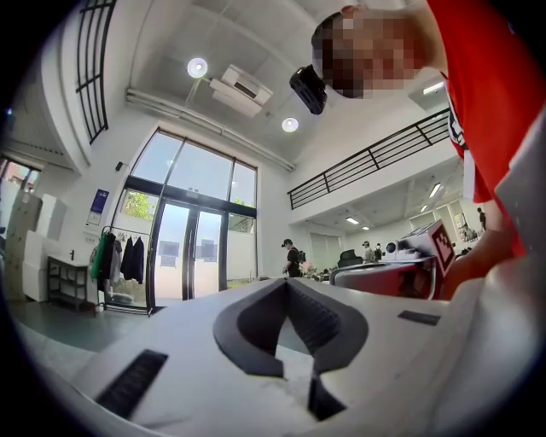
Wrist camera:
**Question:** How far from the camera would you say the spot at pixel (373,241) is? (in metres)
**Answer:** around 5.064 metres

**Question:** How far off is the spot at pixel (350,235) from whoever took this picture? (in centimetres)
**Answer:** around 588.6 centimetres

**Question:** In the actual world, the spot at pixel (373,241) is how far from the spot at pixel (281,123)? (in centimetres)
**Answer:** around 603.0 centimetres

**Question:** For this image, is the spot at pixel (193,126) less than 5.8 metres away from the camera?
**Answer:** yes

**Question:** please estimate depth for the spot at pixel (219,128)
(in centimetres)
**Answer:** around 274.4 centimetres

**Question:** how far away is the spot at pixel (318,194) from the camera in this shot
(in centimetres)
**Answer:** around 355.3 centimetres

